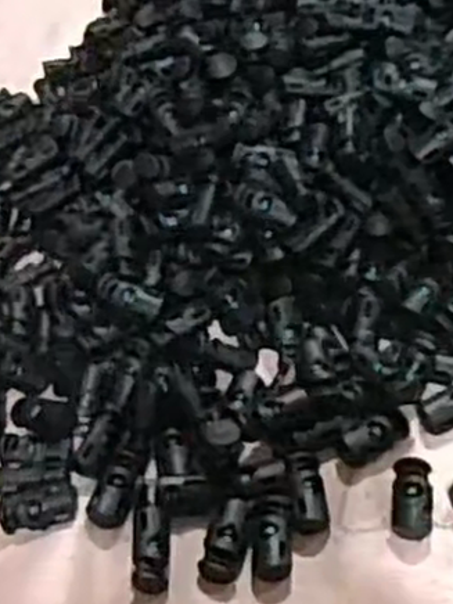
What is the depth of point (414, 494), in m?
0.346
